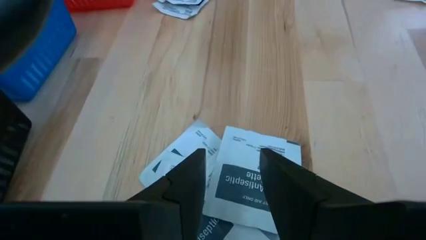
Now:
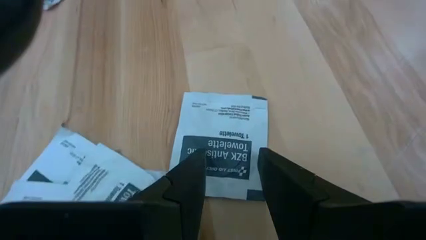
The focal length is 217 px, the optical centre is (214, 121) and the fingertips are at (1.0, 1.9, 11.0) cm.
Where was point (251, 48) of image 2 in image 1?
[369, 88]
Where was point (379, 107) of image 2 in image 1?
out of view
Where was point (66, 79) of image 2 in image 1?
[198, 79]
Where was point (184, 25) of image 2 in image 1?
[305, 54]
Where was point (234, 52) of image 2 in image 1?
[350, 88]
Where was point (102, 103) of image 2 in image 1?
[227, 106]
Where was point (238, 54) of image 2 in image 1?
[354, 90]
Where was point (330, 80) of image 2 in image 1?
out of view
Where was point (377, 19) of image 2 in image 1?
out of view
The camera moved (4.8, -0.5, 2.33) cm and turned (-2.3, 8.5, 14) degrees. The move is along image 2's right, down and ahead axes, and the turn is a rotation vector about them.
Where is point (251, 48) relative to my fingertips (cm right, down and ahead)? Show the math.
In image 1: (369, 88)
Lens distortion: small
Corrected for the turn = (369, 88) rotated by (2.3, -8.5, -14) degrees = (314, 52)
Disparity in x = 314 - 251 = 63 px
Pixels from centre = 314 - 214 = 100 px
Depth = (focal length · move right - pixels from centre · move ahead) / disparity = (217 · 4.8 - 100 · 2.33) / 63 = (1041.6 - 233) / 63 = 808.6 / 63 = 12.8 cm
Right of the camera = (x - centre x) · depth / focal length = (251 - 214) · 12.8 / 217 = 2.2 cm
Down from the camera = (y - centre y) · depth / focal length = (48 - 121) · 12.8 / 217 = -4.3 cm
From the fingertips = (right, down, depth) - fingertips = (2.2, -4.3, 12.8) - (1.0, 1.9, 11.0) = (1.2, -6.2, 1.8) cm
Would closing now pinch that exact spot? no
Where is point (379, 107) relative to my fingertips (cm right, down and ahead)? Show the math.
In image 1: out of view, so can't triangulate
Estimated depth ≈ 11.0 cm
Right of the camera ≈ 8.5 cm
Down from the camera ≈ -0.8 cm
From the fingertips = (right, down, depth) - fingertips = (8.5, -0.8, 11.0) - (1.0, 1.9, 11.0) = (7.5, -2.7, 0.0) cm
Would closing now pinch that exact spot? no
